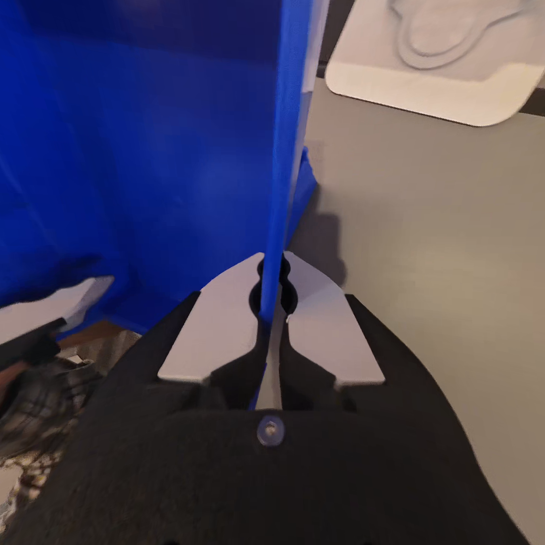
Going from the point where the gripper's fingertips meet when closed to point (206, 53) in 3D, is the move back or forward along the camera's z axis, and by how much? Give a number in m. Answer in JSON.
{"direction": "back", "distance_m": 0.019}

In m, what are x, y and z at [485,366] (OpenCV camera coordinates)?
(0.249, 0.110, 0.268)

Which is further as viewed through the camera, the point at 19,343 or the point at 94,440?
the point at 19,343

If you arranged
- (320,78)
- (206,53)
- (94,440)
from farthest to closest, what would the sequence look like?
1. (320,78)
2. (206,53)
3. (94,440)

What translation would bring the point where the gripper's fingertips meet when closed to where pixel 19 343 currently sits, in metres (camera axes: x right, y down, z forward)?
(-0.188, 0.062, 0.027)

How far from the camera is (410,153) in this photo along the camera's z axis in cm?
28.4

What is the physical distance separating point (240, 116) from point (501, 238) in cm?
30.2

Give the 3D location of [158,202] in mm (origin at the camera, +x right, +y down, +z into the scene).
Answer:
(-98, -60, 196)

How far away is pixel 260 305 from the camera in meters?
0.106

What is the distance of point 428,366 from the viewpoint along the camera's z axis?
0.958ft

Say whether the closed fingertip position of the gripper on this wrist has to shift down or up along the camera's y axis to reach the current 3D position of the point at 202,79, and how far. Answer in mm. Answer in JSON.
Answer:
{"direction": "up", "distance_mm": 102}

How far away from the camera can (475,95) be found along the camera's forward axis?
25.1cm

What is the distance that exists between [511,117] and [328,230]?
0.724 feet

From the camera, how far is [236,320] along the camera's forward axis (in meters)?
0.081

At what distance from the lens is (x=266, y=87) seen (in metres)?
0.123

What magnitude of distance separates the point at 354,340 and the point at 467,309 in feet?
0.932

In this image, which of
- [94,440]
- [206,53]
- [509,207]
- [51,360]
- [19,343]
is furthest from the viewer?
[51,360]

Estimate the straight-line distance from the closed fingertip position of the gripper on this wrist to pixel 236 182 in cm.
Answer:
6.3

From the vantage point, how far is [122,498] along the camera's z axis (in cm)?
4.0

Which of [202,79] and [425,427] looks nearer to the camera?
[425,427]

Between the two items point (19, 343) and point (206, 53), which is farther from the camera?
point (19, 343)

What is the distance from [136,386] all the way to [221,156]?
0.474 ft

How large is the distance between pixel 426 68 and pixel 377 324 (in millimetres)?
346

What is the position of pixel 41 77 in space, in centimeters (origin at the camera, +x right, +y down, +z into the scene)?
(-15.9, -13.4, 15.7)

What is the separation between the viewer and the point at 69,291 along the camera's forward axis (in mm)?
199

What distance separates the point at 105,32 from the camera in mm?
135

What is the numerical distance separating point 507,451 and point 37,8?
0.567 m
